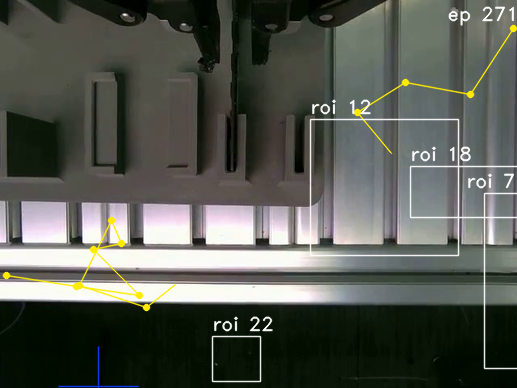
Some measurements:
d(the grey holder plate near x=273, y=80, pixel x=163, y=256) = 12.7 centimetres
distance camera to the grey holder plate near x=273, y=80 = 19.1 centimetres
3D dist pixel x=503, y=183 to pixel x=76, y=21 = 27.8 centimetres
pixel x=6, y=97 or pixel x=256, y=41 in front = pixel x=256, y=41
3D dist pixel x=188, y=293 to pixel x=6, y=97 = 16.6 centimetres
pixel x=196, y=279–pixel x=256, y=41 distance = 14.2 centimetres
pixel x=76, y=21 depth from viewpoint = 19.3 centimetres
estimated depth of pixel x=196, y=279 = 20.1 centimetres
